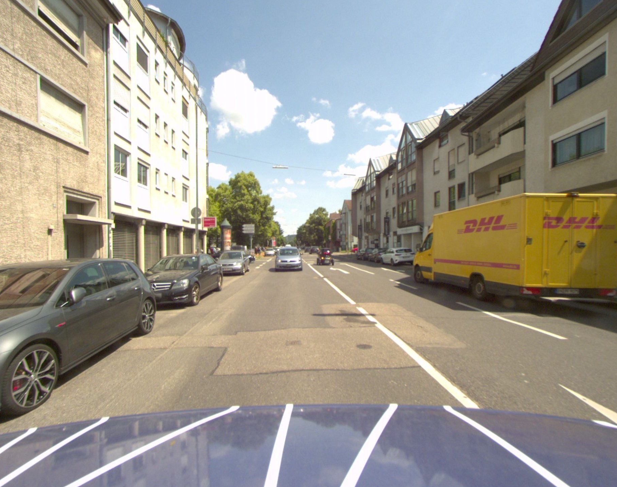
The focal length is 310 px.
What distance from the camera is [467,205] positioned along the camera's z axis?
74.7 ft

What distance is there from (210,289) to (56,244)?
4.66 meters

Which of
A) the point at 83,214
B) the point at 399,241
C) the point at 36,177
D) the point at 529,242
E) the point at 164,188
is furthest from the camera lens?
the point at 399,241

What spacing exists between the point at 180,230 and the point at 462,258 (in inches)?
612

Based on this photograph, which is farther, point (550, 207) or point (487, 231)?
point (487, 231)

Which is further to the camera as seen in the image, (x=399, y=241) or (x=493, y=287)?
(x=399, y=241)

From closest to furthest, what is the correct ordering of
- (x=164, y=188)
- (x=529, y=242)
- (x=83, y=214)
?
(x=529, y=242) → (x=83, y=214) → (x=164, y=188)

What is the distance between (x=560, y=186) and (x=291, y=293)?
493 inches

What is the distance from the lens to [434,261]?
11.4 metres

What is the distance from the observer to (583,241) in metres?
7.06

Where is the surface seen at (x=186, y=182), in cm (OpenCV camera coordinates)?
(-784, -386, 1926)

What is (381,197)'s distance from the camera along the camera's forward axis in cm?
4111

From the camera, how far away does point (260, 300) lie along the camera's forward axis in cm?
957

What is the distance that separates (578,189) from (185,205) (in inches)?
774

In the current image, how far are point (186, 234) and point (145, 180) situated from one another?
699cm

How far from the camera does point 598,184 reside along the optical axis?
12.2 metres

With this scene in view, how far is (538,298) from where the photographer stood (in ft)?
23.1

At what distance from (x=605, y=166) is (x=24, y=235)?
1884 cm

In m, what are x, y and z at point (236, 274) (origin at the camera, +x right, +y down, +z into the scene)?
(-4.03, 1.72, 16.75)

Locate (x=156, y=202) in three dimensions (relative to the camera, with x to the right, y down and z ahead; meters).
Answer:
(-7.74, -2.06, 15.18)

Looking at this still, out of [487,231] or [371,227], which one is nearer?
[487,231]

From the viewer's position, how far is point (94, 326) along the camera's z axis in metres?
3.86

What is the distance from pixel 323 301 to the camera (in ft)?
30.2
